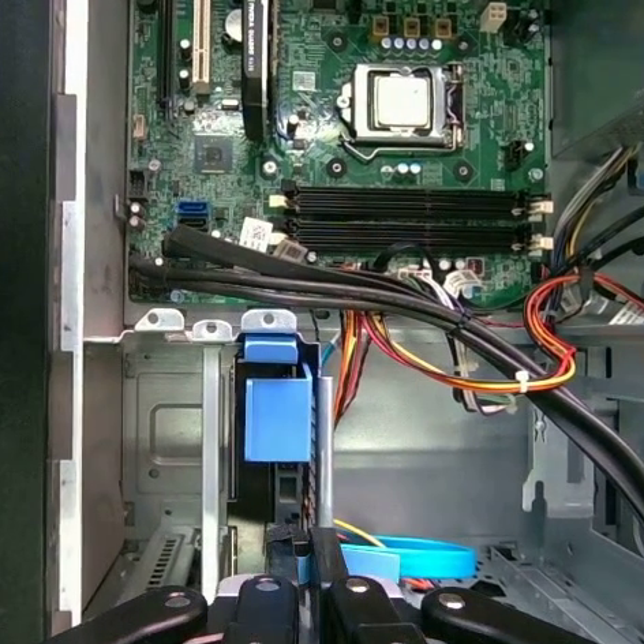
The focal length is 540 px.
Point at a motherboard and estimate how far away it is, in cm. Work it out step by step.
Pixel: (322, 133)
Endpoints: (129, 149), (545, 153)
Apparent span = sqrt((545 - 129)^2 + (153 - 149)^2) = 416 px
Actual span: about 24.6 cm
Distance = focal length * actual span / apparent span = 540 * 24.6 / 416 = 31.9 cm
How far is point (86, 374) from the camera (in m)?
0.248
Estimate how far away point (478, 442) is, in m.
0.332
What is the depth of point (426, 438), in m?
0.330
